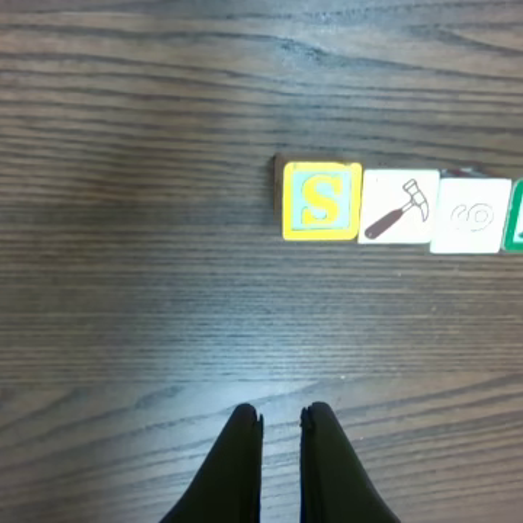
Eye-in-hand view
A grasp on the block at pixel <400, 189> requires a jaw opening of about 29 mm.
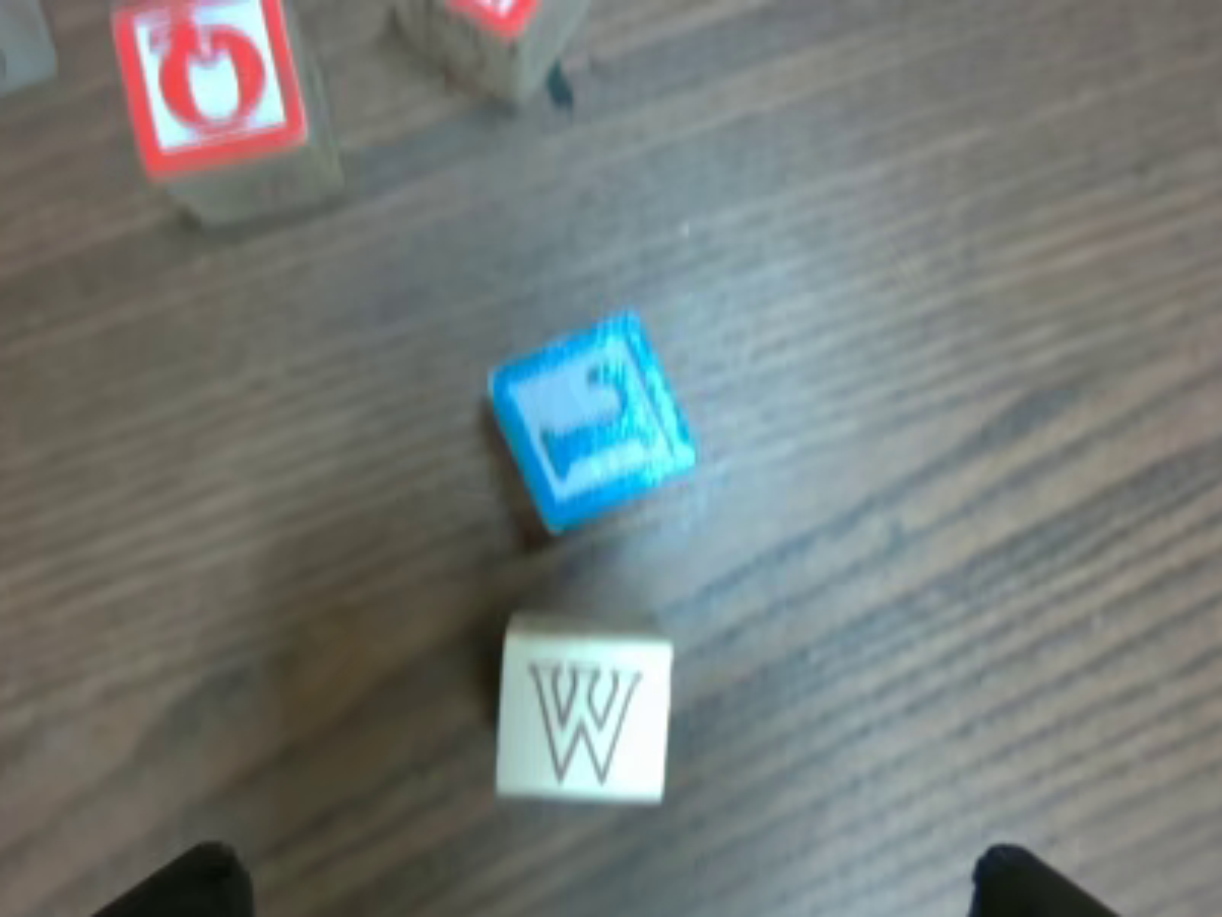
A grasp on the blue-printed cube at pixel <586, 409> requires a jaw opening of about 29 mm.
